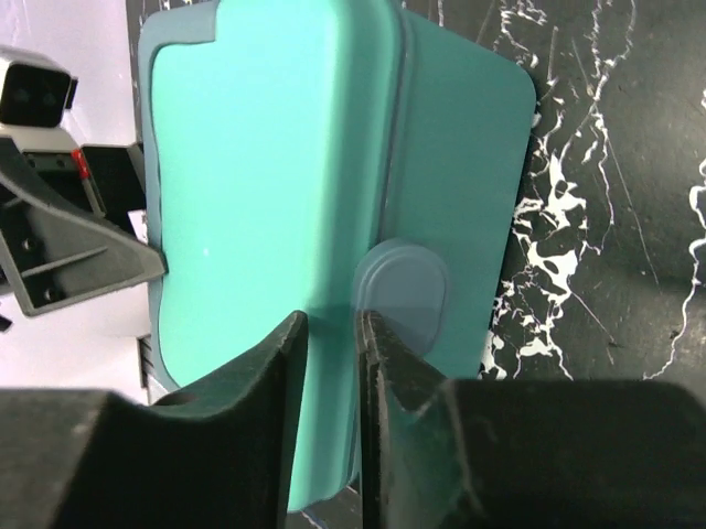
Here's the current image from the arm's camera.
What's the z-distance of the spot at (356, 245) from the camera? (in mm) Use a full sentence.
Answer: From the lens, the spot at (356, 245) is about 150 millimetres away.
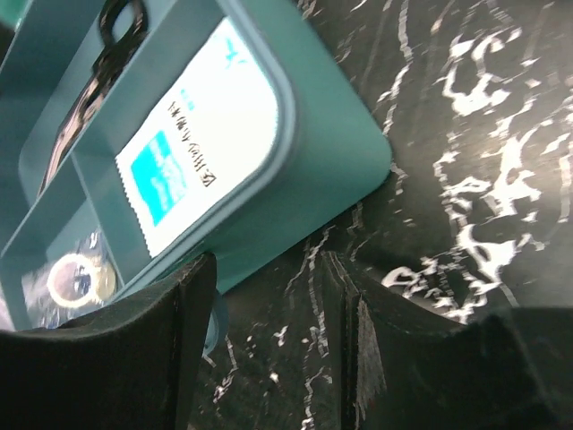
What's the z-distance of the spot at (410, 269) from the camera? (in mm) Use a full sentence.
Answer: From the lens, the spot at (410, 269) is about 208 millimetres away.
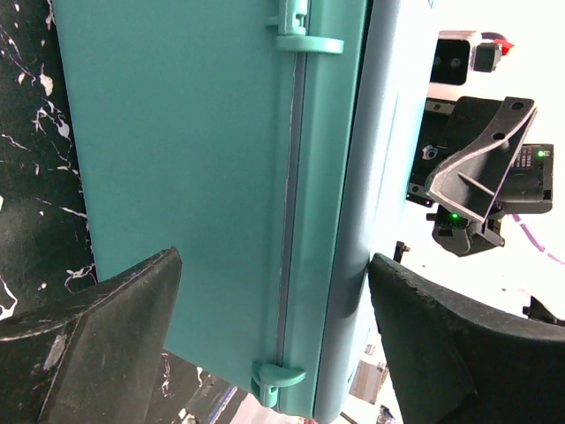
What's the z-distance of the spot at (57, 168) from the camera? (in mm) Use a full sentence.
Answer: From the lens, the spot at (57, 168) is about 175 millimetres away.
